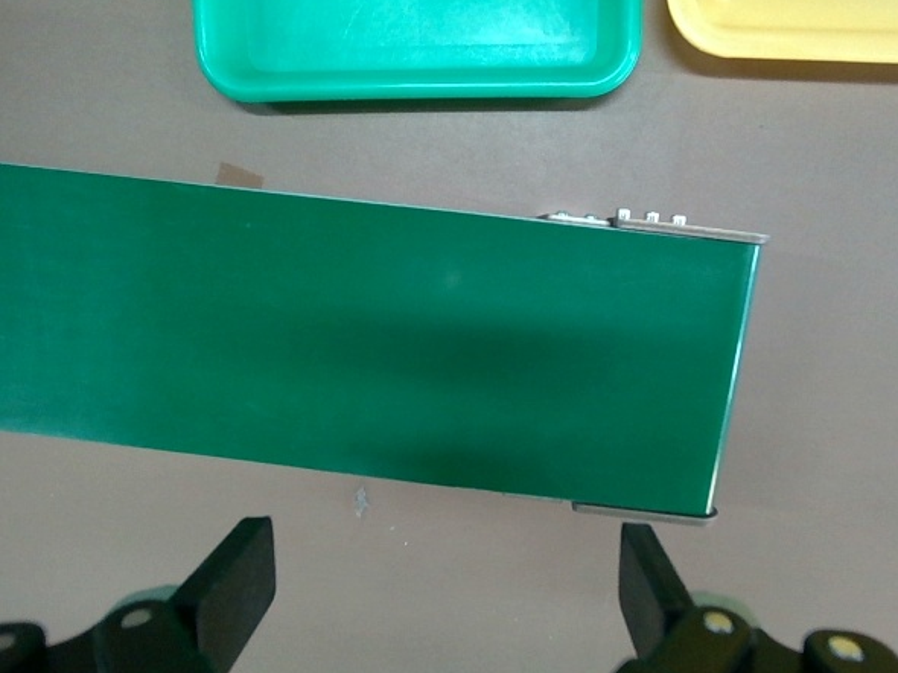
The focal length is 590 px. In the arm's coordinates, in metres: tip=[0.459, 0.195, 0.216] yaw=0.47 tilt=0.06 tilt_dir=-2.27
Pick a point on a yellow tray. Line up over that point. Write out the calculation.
Yellow tray: pixel (885, 8)
Where the gripper would land: (484, 394)
Error right in the picture: about 0.229 m
Error up in the picture: about 0.209 m
Picture right, in the arm's axes = (cos(yaw), sin(yaw)) = (cos(0.47), sin(0.47)) = (0.892, 0.453)
Picture up, in the arm's axes = (-sin(yaw), cos(yaw)) = (-0.453, 0.892)
Move = error right * picture right + error up * picture up = 0.229 * (0.892, 0.453) + 0.209 * (-0.453, 0.892) = (0.110, 0.290) m
New position = tip + move = (0.459, 0.195) + (0.110, 0.290) = (0.569, 0.485) m
Distance to move = sqrt(0.110^2 + 0.290^2) = 0.310 m
Lined up to begin with (within 0.02 m)? 0.310 >= 0.02, so no
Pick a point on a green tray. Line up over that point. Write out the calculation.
Green tray: pixel (292, 26)
Where the gripper would land: (484, 394)
Error right in the picture: about -0.115 m
Error up in the picture: about 0.211 m
Picture right, in the arm's axes = (cos(yaw), sin(yaw)) = (cos(0.47), sin(0.47)) = (0.892, 0.453)
Picture up, in the arm's axes = (-sin(yaw), cos(yaw)) = (-0.453, 0.892)
Move = error right * picture right + error up * picture up = -0.115 * (0.892, 0.453) + 0.211 * (-0.453, 0.892) = (-0.198, 0.136) m
New position = tip + move = (0.459, 0.195) + (-0.198, 0.136) = (0.261, 0.331) m
Distance to move = sqrt((-0.198)^2 + 0.136^2) = 0.240 m
Lined up to begin with (within 0.02 m)? 0.240 >= 0.02, so no
